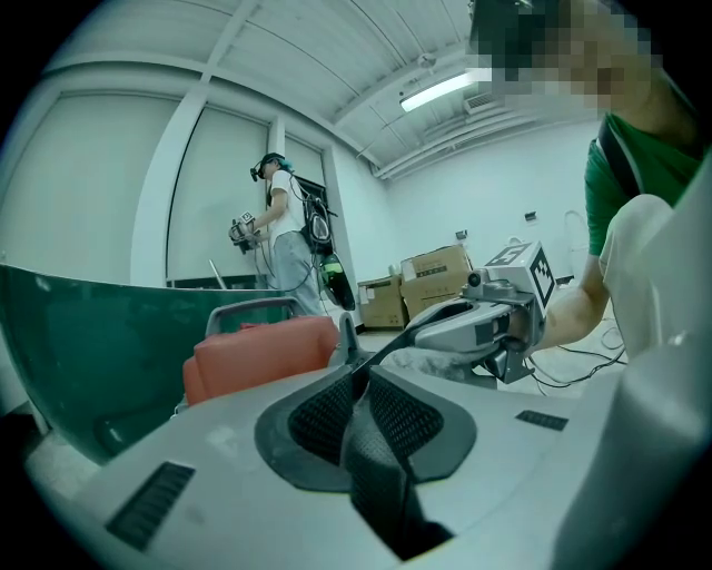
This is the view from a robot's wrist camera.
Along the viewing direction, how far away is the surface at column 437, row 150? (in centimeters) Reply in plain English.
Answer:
The estimated depth of the surface at column 437, row 150 from the camera is 211.1 centimeters.
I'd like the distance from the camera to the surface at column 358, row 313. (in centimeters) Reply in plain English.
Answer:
The surface at column 358, row 313 is at a depth of 179.6 centimeters.
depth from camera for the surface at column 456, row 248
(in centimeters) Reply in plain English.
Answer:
Relative to the camera, the surface at column 456, row 248 sits at a depth of 116.0 centimeters.
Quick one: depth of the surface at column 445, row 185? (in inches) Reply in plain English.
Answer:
Relative to the camera, the surface at column 445, row 185 sits at a depth of 94.7 inches.
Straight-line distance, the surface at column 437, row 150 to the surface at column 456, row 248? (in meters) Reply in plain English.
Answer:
The Euclidean distance from the surface at column 437, row 150 to the surface at column 456, row 248 measures 2.154 meters.
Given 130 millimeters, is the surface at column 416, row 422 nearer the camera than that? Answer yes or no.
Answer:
Yes.
